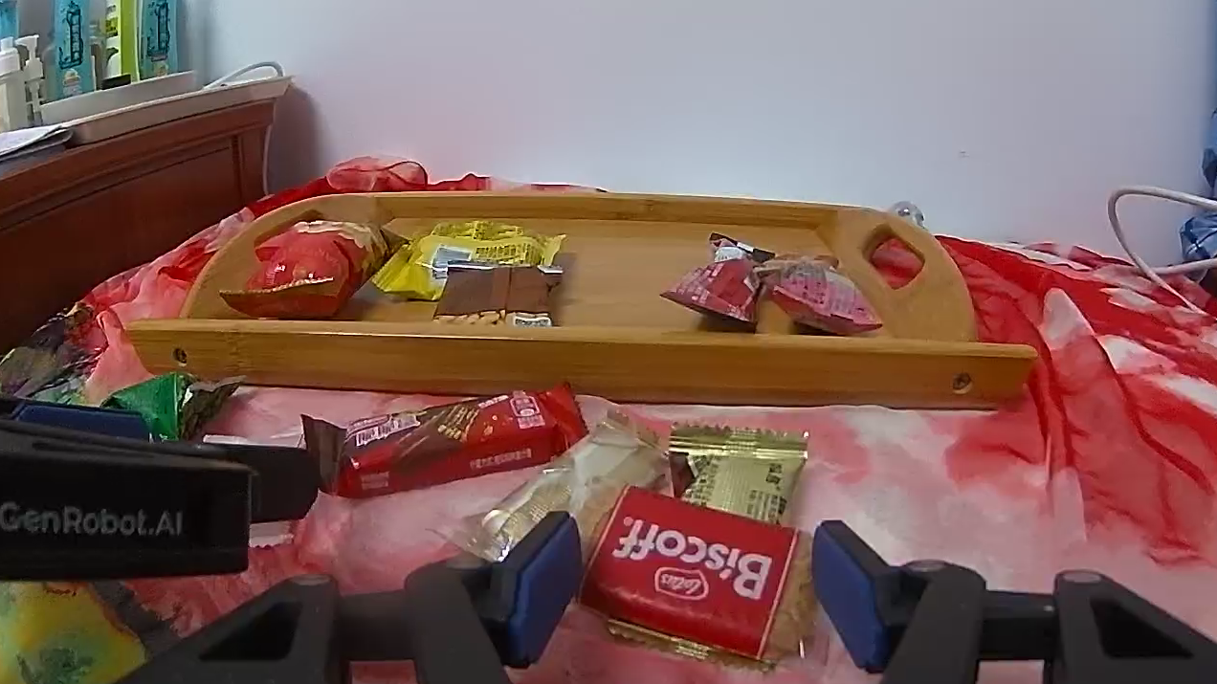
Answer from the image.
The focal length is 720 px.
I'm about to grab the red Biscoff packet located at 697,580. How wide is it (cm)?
The red Biscoff packet located at 697,580: about 4.6 centimeters.
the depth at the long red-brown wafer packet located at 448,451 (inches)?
Around 8.1 inches.
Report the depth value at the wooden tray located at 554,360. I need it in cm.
25.0 centimeters from the camera.
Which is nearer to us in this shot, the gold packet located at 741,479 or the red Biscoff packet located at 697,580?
That's the red Biscoff packet.
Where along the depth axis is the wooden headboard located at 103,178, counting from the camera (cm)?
It's roughly 40.4 centimeters from the lens.
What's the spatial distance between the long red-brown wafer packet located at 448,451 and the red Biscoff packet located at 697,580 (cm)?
About 9.2 centimeters.
